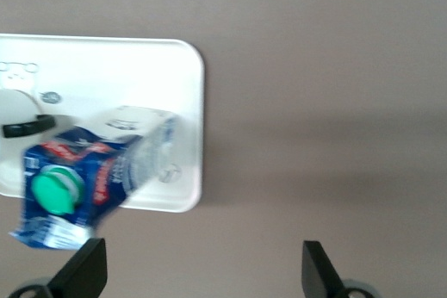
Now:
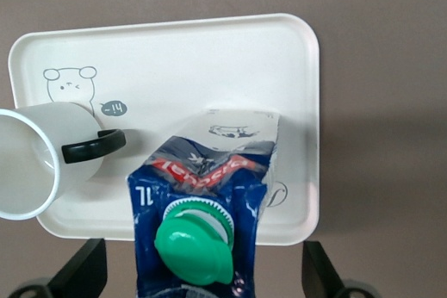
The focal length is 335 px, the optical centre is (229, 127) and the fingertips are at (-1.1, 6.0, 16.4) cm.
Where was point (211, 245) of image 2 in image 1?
[60, 192]
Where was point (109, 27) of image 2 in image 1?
[48, 35]
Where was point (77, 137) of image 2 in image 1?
[15, 119]
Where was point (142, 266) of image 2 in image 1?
[26, 203]
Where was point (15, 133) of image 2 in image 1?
out of view
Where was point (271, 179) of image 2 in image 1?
[146, 161]
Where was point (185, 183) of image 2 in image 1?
[61, 157]
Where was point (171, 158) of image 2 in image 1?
[61, 141]
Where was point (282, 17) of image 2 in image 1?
[176, 42]
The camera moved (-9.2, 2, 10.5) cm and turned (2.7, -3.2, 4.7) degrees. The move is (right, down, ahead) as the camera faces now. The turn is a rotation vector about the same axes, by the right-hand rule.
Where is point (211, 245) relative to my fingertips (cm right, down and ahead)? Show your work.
In image 1: (60, 192)
Lens distortion: small
With the camera's turn undone = (60, 192) rotated by (-2.7, 3.2, -4.7) degrees = (87, 219)
Disparity in x = 87 - 211 = -124 px
Pixels from centre = 87 - 229 = -142 px
Depth = (focal length * move right - pixels from centre * move ahead) / disparity = (335 * (-9.2) - (-142) * 10.5) / (-124) = (-3082 - (-1491)) / (-124) = -1591 / (-124) = 12.8 cm
Right of the camera = (x - centre x) * depth / focal length = (211 - 229) * 12.8 / 335 = -0.7 cm
Down from the camera = (y - centre y) * depth / focal length = (245 - 127) * 12.8 / 335 = 4.5 cm
From the fingertips = (right, down, depth) - fingertips = (-0.7, 4.5, 12.8) - (-1.1, 6.0, 16.4) = (0.4, -1.5, -3.6) cm
Would the fingertips close on that exact spot? no
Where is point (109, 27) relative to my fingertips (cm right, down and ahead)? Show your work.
In image 1: (48, 35)
Lens distortion: small
With the camera's turn undone = (48, 35) rotated by (-2.7, 3.2, -4.7) degrees = (67, 68)
Disparity in x = 67 - 109 = -42 px
Pixels from centre = 67 - 229 = -162 px
Depth = (focal length * move right - pixels from centre * move ahead) / disparity = (335 * (-9.2) - (-162) * 10.5) / (-42) = (-3082 - (-1701)) / (-42) = -1381 / (-42) = 32.9 cm
Right of the camera ≈ -11.9 cm
Down from the camera ≈ -10.0 cm
From the fingertips = (right, down, depth) - fingertips = (-11.9, -10.0, 32.9) - (-1.1, 6.0, 16.4) = (-10.8, -16.0, 16.5) cm
Would the fingertips close on that exact spot? no
